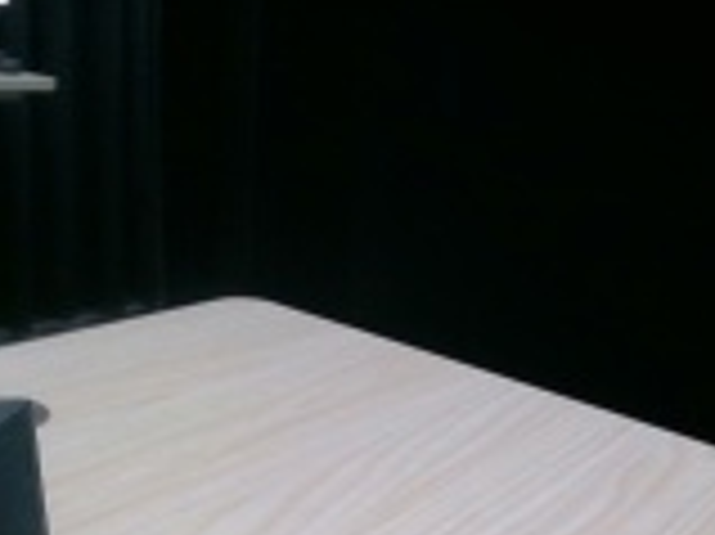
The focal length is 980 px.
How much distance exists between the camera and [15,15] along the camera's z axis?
2345mm

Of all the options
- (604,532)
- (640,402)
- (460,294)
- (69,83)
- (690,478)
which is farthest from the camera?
(69,83)

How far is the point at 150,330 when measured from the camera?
0.63 m

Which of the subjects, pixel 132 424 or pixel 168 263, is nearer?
pixel 132 424

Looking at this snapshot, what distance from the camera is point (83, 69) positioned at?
2608 millimetres

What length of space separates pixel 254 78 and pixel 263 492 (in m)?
1.33

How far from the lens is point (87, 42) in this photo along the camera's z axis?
2604 mm

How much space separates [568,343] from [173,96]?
797 millimetres

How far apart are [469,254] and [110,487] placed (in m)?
1.25

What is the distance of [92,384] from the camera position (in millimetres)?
533

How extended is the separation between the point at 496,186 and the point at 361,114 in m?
0.32

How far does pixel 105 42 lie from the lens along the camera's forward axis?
2.63 metres

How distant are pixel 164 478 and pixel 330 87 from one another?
142.3 centimetres

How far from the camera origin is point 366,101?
5.729 ft

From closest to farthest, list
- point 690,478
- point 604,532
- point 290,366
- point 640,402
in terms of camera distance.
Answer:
point 604,532
point 690,478
point 290,366
point 640,402

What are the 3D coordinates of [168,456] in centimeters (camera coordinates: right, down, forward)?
(-8.7, 8.8, 45.4)

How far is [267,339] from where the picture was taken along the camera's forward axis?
625mm

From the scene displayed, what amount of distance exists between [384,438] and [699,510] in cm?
15.7

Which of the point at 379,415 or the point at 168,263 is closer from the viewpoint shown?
the point at 379,415

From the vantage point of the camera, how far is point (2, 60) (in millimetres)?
1968

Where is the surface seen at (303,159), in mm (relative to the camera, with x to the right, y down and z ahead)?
(-92, -189, 1784)

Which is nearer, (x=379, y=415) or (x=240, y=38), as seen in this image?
(x=379, y=415)

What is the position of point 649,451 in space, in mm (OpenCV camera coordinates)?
(153, 96, 495)
